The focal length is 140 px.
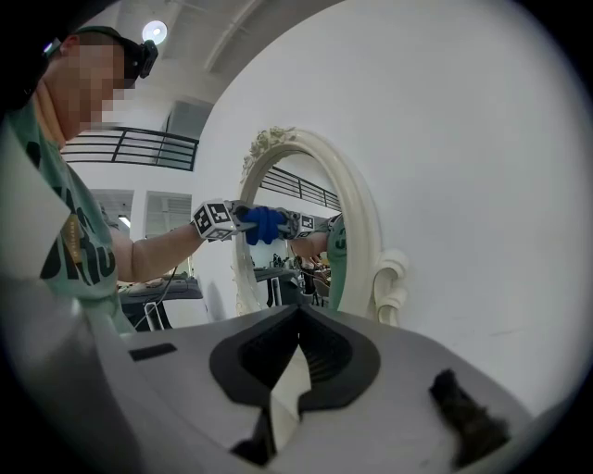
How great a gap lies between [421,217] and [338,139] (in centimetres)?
22.7

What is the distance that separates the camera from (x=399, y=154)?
19.0 cm

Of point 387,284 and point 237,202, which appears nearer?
point 387,284

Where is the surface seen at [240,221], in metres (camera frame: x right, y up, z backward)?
(-0.166, 0.040, -0.386)

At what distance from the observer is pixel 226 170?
2.405 feet

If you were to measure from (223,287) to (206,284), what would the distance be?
575 mm

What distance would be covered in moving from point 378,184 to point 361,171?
0.04 metres

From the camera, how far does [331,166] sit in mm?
247

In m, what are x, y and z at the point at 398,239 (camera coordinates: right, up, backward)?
(0.168, -0.006, -0.203)

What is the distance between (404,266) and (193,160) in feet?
11.54

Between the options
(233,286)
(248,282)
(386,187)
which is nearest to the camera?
(386,187)

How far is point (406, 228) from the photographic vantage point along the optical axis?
0.638 feet

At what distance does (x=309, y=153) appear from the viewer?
0.951ft

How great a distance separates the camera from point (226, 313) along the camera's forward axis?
2.538 feet

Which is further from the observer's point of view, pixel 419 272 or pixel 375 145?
pixel 375 145

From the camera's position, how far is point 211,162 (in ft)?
3.44

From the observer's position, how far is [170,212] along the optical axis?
244.9cm

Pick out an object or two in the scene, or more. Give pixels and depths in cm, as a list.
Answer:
- cloth (261, 224): 42.3 cm
